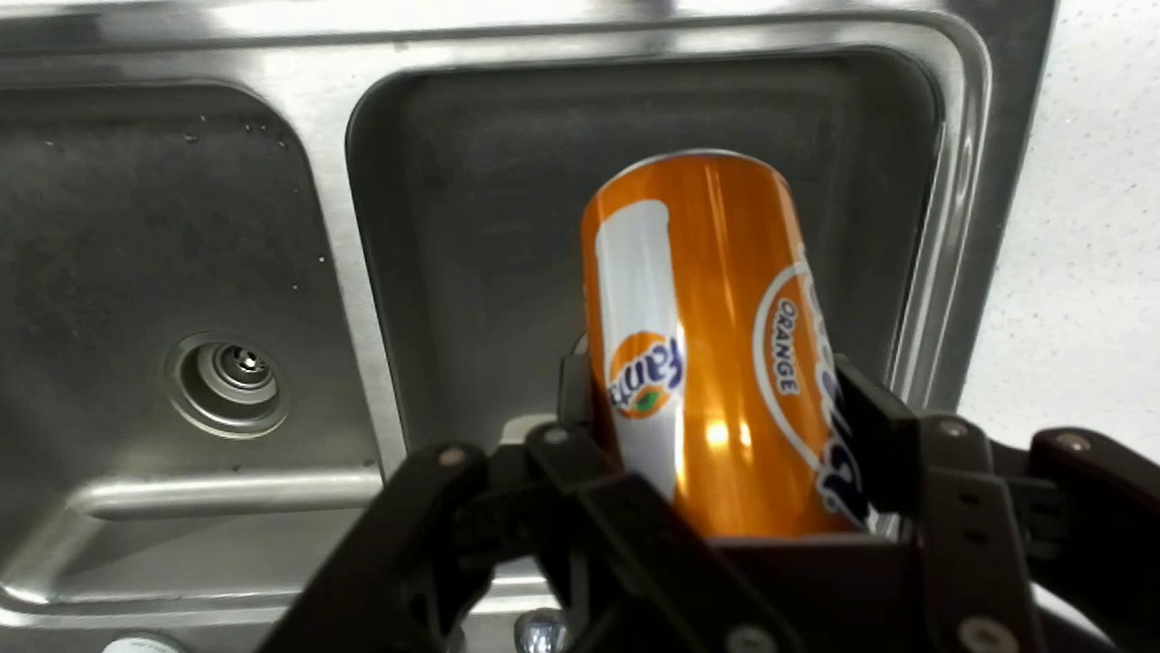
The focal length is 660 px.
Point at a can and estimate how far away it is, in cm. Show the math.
Pixel: (714, 379)
Opposite edges: (594, 381), (824, 327)
Size in pixels = √((824 - 594)² + (381 - 327)²) = 236 px
Physical size ≈ 5.2 cm
Distance = focal length · physical size / size in pixels = 660 · 5.2 / 236 = 14.5 cm
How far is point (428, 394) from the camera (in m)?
0.545
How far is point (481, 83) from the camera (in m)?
0.488
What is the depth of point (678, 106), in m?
0.501
